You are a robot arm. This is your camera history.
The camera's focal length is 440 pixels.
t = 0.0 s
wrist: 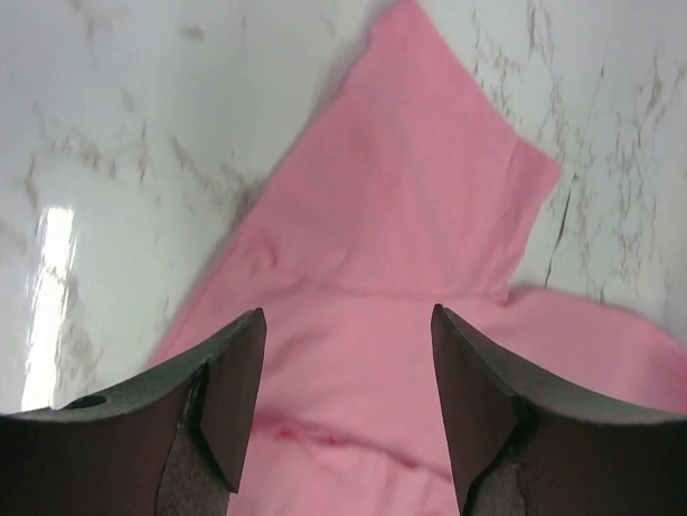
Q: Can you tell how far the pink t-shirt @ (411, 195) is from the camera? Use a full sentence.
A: The picture puts the pink t-shirt @ (411, 195) at a depth of 29.0 cm.
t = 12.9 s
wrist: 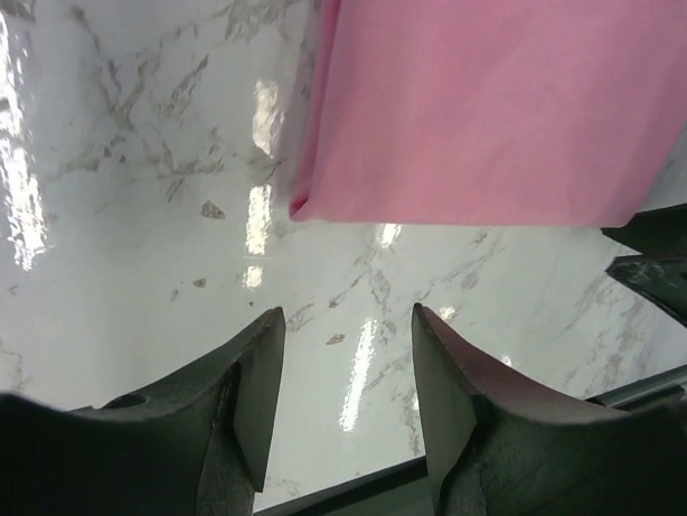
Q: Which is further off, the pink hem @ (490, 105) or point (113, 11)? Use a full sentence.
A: Measured from the camera, the farther of the pink hem @ (490, 105) and point (113, 11) is the pink hem @ (490, 105).
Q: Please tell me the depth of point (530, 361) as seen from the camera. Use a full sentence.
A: The range from the camera to point (530, 361) is 35.7 cm.
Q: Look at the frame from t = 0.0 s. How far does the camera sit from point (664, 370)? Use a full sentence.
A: Point (664, 370) has a depth from the camera of 45.3 cm.
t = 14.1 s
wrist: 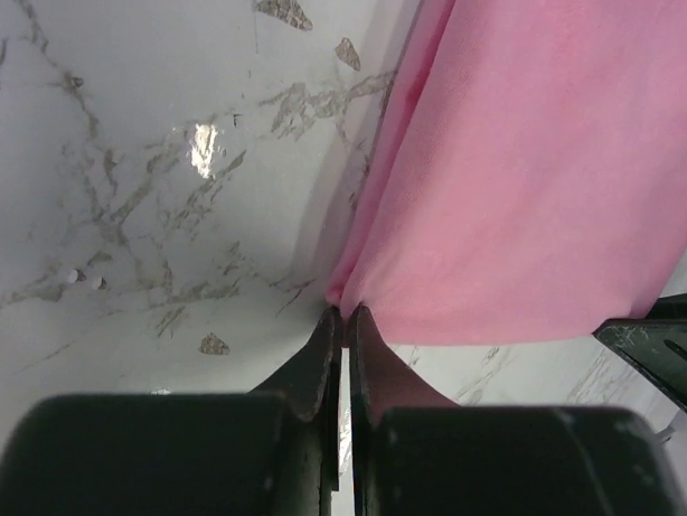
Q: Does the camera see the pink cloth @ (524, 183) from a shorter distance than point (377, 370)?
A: Nope
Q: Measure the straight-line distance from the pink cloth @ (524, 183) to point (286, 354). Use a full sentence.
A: The distance of the pink cloth @ (524, 183) from point (286, 354) is about 11.0 cm.
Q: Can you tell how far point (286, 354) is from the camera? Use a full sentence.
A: Point (286, 354) lies at roughly 14.8 cm from the camera.
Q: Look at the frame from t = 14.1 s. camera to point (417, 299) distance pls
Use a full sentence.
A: The distance from the camera to point (417, 299) is 16.2 cm.
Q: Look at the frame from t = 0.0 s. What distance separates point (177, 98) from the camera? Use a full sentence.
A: The depth of point (177, 98) is 22.6 cm.
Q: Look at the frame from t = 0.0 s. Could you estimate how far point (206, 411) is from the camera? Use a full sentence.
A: The picture puts point (206, 411) at a depth of 8.9 cm.
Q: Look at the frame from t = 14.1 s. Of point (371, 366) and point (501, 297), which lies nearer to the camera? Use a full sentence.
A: Out of point (371, 366) and point (501, 297), closest to the camera is point (371, 366).
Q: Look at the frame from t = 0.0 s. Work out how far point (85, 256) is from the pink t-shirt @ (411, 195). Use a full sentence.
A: The estimated distance from the pink t-shirt @ (411, 195) to point (85, 256) is 19.3 cm.
